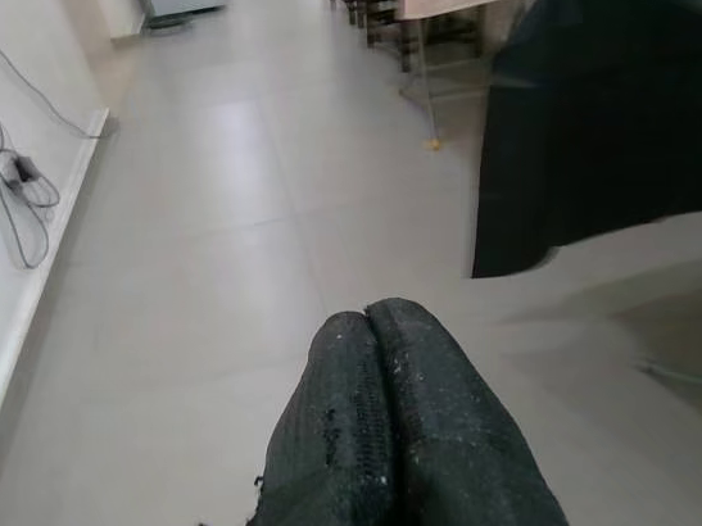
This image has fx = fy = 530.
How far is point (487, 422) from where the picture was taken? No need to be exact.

about 7 cm

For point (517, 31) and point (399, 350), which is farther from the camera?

point (517, 31)

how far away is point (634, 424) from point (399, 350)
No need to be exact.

about 101 cm

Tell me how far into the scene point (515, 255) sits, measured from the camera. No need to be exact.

about 93 cm

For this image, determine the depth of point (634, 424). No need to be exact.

about 91 cm

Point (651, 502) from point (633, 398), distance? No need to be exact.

about 18 cm

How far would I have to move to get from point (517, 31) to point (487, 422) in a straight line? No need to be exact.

about 80 cm

